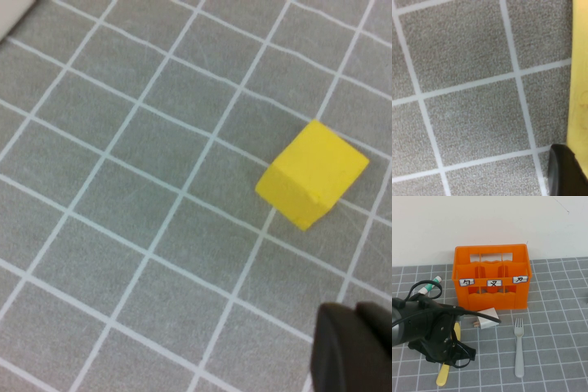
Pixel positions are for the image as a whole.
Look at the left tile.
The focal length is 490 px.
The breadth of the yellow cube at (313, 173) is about 4.8 centimetres.
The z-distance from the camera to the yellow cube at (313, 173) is 23.9 centimetres.
